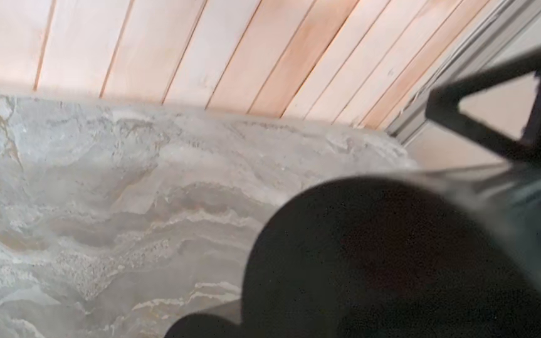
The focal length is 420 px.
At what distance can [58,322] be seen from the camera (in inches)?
8.11

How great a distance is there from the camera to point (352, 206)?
10.9 centimetres

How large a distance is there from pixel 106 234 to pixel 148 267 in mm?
36

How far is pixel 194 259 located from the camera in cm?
30.7

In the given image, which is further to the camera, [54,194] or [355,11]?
[355,11]

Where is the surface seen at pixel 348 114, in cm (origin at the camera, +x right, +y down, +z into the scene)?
(10.3, -6.9, 71.6)

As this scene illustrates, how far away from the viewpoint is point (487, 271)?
0.308ft

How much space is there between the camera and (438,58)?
75.4 cm

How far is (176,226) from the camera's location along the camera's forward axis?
1.048ft

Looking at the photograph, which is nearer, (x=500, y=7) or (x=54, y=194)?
(x=54, y=194)

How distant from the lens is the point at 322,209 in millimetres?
113

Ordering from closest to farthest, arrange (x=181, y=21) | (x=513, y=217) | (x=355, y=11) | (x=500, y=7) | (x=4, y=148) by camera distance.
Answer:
(x=513, y=217), (x=4, y=148), (x=181, y=21), (x=355, y=11), (x=500, y=7)

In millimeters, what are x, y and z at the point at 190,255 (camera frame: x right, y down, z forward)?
(-58, 60, 308)

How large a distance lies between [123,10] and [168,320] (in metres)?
0.258

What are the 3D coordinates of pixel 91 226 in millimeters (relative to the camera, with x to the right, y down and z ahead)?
(-120, 35, 268)

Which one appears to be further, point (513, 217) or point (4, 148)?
point (4, 148)

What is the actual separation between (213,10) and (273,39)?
94 mm

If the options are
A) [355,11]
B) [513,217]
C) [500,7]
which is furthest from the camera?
[500,7]

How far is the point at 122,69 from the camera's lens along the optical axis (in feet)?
1.345

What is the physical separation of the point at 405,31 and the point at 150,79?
0.361 meters

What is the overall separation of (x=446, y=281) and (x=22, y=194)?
247mm

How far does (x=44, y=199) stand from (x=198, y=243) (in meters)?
0.120

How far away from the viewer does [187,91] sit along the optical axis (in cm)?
48.3
